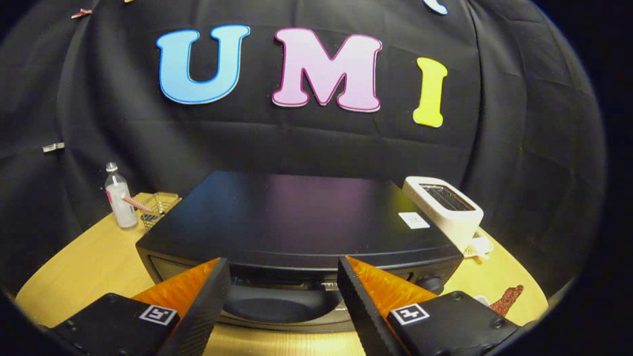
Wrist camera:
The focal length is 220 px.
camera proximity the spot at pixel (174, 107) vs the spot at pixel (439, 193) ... The spot at pixel (439, 193).
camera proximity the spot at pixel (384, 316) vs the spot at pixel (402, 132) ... The spot at pixel (384, 316).
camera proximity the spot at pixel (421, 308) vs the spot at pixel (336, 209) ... The spot at pixel (421, 308).
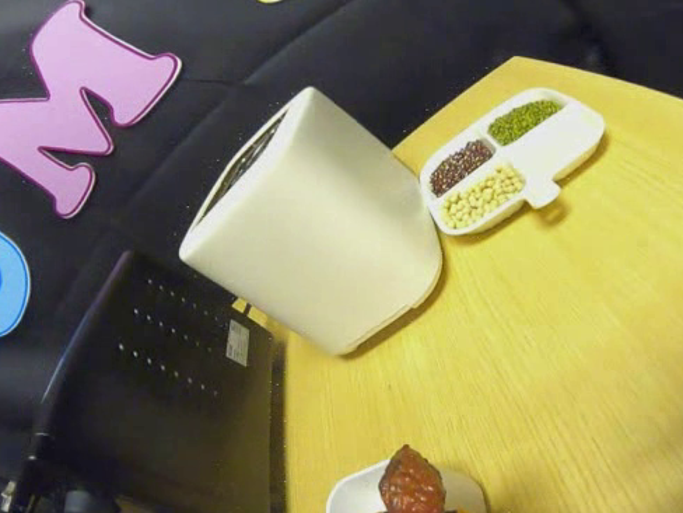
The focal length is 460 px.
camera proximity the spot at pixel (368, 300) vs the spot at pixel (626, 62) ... The spot at pixel (368, 300).
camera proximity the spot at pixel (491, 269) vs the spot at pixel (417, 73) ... The spot at pixel (491, 269).
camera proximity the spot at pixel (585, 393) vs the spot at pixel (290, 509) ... The spot at pixel (585, 393).
